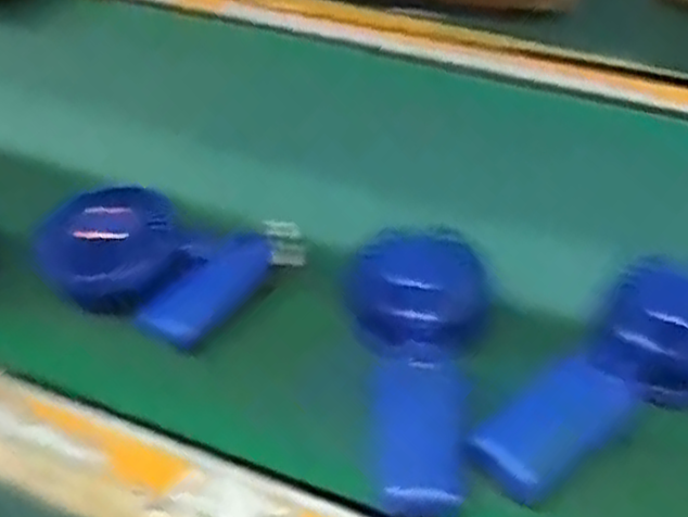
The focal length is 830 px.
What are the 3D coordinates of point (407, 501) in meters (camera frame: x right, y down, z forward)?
(0.031, 0.117, 0.397)

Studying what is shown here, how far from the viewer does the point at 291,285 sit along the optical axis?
579mm

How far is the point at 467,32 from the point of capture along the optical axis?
736 millimetres

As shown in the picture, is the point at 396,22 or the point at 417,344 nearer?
the point at 417,344

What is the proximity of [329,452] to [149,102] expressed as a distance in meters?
0.458

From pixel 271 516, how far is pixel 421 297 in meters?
0.148

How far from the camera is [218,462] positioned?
1.438 feet

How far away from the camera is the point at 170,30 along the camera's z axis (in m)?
0.878

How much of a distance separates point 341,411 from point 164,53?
469mm

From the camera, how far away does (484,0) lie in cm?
80.5

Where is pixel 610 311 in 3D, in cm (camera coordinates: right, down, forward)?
(15.1, 3.0, 46.1)

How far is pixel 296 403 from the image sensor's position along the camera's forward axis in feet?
1.990

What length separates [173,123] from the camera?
88.7 centimetres

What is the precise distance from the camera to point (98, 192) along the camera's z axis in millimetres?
537

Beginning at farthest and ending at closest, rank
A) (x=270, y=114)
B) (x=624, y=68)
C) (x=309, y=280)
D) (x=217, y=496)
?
(x=270, y=114) > (x=624, y=68) > (x=309, y=280) > (x=217, y=496)

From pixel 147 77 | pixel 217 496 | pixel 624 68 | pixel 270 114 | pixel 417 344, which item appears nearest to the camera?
pixel 217 496

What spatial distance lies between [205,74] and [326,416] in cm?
43.5

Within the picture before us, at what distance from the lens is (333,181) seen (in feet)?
2.477

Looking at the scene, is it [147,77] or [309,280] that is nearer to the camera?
[309,280]

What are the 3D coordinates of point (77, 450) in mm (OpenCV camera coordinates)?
(-142, 102, 448)

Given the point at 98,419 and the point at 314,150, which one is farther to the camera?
the point at 314,150

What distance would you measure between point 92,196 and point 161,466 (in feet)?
0.623

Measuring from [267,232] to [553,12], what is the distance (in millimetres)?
420
